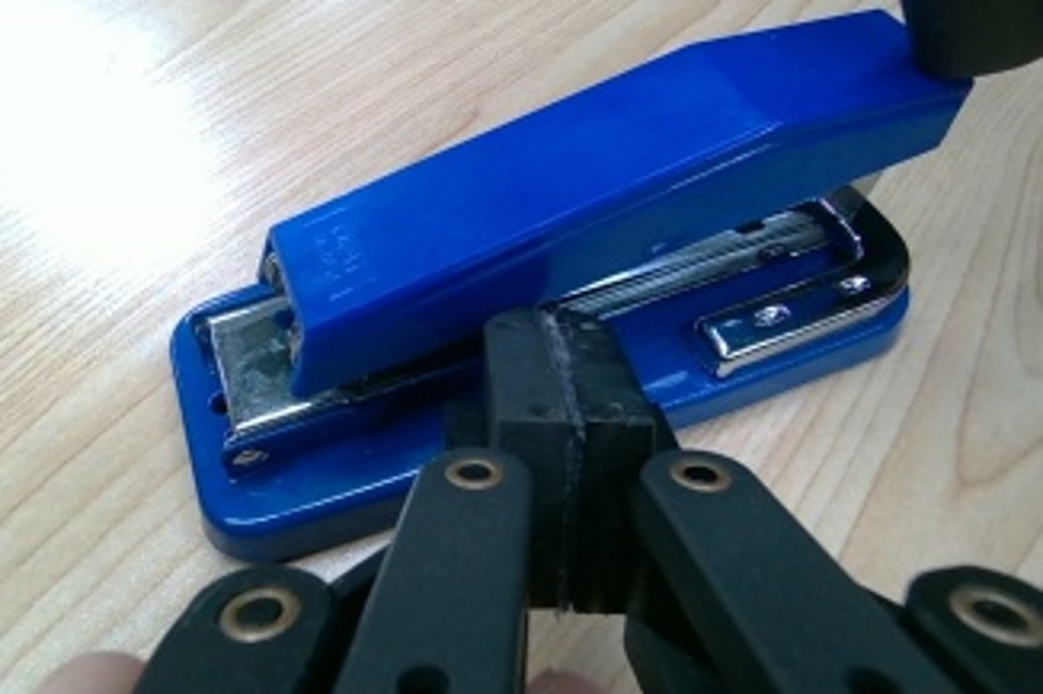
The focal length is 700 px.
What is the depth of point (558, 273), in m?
0.094
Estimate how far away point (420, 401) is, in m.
0.104
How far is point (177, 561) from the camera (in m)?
0.111
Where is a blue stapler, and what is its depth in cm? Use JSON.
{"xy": [654, 206], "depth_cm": 9.7}
